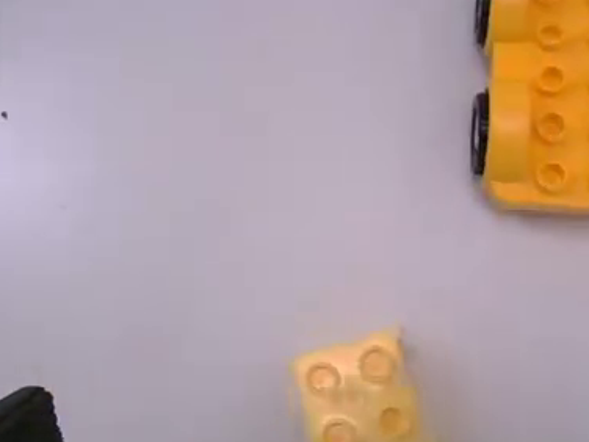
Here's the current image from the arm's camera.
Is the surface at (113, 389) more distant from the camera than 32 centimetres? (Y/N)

N.

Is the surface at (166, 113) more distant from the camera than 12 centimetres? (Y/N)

Y.

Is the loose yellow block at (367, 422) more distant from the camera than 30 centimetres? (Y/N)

N.

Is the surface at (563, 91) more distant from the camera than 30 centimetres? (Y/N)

N.

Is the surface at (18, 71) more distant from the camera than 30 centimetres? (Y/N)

N.

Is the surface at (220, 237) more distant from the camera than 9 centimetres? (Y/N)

Y.

